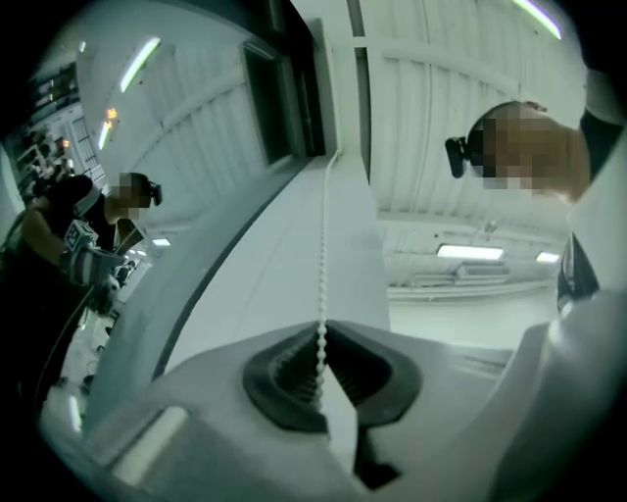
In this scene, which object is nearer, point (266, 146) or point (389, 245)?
point (266, 146)

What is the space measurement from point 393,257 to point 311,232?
2020mm

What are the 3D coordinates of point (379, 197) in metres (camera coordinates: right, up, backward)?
(0.665, 0.556, -1.470)

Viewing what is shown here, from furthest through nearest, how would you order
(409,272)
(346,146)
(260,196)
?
(409,272), (346,146), (260,196)

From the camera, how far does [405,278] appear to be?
228.8 centimetres

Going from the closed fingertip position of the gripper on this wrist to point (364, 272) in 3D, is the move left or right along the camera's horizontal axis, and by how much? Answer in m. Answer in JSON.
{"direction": "right", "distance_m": 0.072}

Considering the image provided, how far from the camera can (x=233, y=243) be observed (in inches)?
13.18

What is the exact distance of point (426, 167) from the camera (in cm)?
113.8

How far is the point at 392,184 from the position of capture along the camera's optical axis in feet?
4.404

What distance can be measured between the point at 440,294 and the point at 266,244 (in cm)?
272.9

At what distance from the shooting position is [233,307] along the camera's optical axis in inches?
8.50

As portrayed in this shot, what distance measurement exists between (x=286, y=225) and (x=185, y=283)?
0.277 meters

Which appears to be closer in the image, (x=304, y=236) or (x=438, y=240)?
(x=304, y=236)

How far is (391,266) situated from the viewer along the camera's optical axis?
7.046 ft

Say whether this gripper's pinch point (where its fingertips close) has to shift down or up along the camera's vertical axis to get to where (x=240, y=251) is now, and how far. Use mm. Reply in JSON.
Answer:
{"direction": "up", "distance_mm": 48}

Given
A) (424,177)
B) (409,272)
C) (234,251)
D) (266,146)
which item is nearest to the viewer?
(234,251)

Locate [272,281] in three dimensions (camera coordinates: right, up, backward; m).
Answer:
(-0.078, -0.057, -0.247)

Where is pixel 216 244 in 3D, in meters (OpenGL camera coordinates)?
(-0.267, 0.012, -0.342)

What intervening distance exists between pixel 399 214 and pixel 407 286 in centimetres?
130.5

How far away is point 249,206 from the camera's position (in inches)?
18.55

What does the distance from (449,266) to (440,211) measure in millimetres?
1112

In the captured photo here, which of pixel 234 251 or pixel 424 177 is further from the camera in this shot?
pixel 424 177

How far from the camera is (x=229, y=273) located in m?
0.270

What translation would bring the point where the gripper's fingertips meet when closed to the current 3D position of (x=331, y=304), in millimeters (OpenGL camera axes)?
(12, -28, -98)

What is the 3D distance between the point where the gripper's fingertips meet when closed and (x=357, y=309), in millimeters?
105

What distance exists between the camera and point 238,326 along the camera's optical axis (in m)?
0.193

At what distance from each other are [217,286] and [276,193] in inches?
15.52
